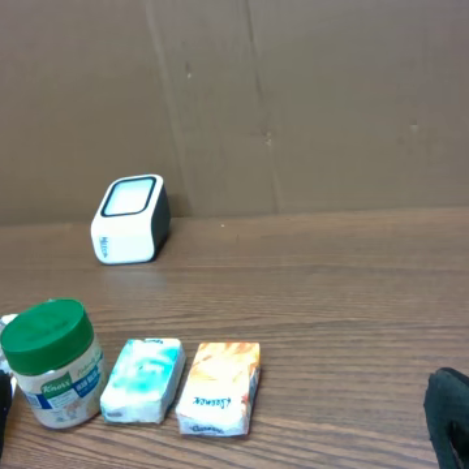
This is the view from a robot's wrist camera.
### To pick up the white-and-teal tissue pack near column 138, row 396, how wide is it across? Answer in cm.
5.5

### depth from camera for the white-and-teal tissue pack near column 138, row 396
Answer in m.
0.323

